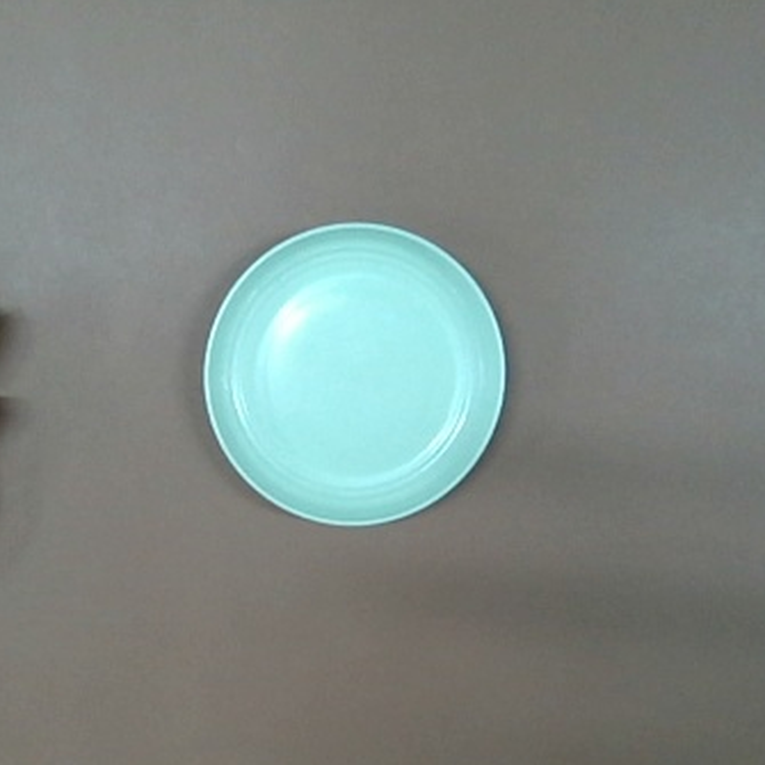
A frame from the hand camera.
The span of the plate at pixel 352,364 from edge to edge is 198 mm.
